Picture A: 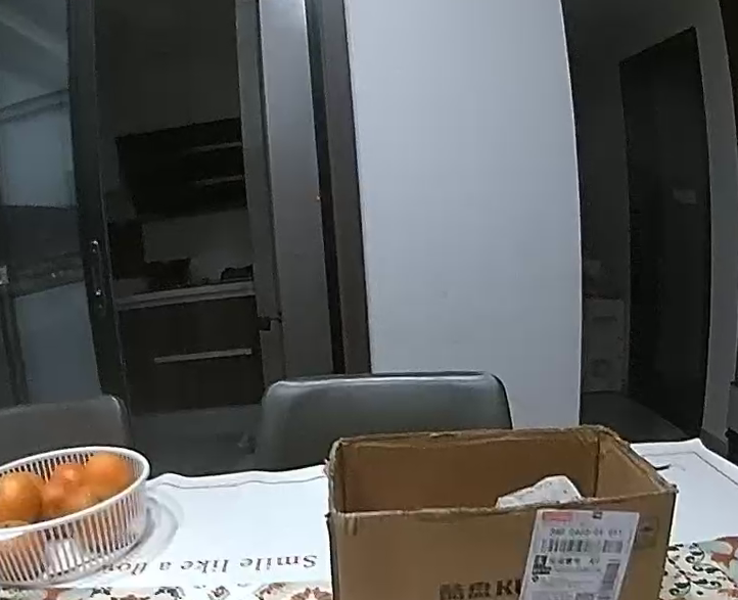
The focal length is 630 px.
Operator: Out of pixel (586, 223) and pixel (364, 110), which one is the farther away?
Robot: pixel (586, 223)
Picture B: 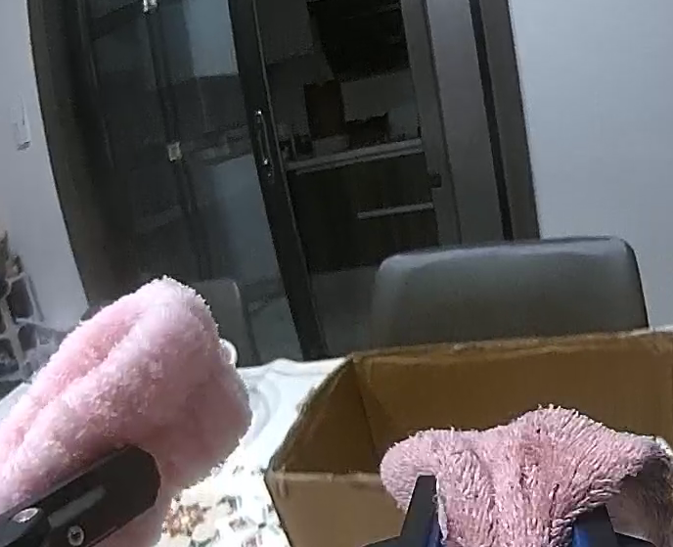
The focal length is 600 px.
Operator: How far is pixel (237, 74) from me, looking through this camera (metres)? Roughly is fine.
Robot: approx. 1.7 metres
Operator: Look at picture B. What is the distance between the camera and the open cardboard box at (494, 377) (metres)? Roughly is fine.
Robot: approx. 0.4 metres
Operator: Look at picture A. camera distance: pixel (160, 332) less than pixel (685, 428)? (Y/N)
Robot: N
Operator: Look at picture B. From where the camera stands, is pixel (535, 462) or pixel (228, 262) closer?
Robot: pixel (535, 462)
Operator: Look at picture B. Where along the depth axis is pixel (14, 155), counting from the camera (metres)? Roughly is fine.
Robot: approx. 2.0 metres
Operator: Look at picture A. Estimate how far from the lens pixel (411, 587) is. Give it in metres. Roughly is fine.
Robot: approx. 0.4 metres
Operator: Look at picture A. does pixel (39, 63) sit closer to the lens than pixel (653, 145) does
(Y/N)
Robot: Y
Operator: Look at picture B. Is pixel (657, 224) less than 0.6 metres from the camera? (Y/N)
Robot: N
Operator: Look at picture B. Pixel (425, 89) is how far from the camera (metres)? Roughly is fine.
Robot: approx. 1.7 metres
